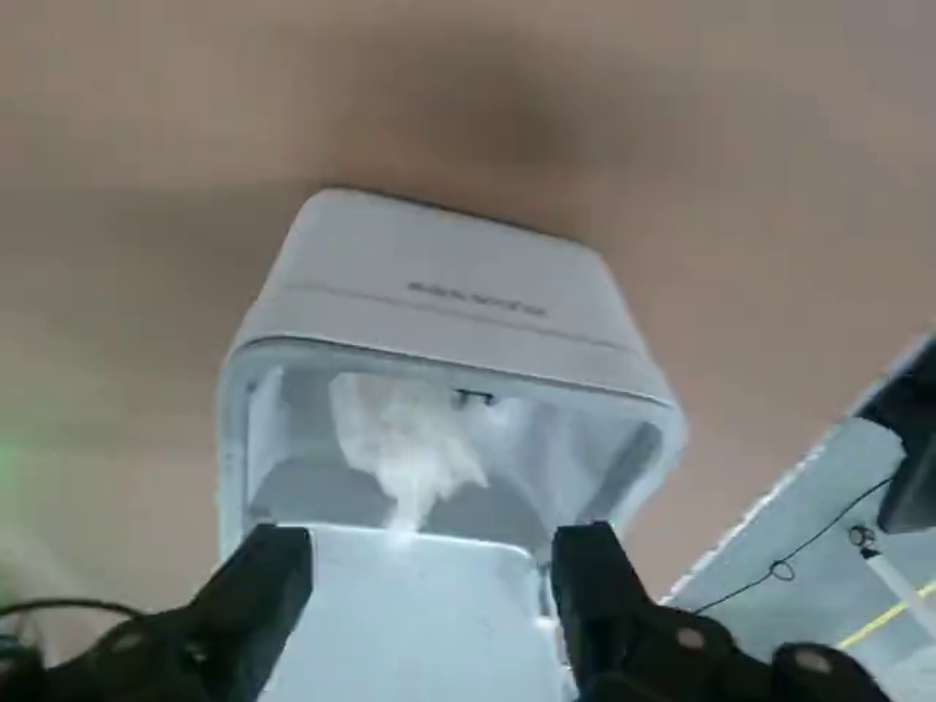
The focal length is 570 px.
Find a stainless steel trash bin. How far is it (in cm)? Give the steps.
Pixel: (440, 313)
Opposite edges: (220, 446), (682, 446)
Apparent span = 682 - 220 = 462 px
True span ≈ 14.5 cm
Depth = focal length × true span / apparent span = 570 × 14.5 / 462 = 17.9 cm
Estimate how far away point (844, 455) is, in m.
1.16
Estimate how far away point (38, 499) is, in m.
0.37
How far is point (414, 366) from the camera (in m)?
0.16
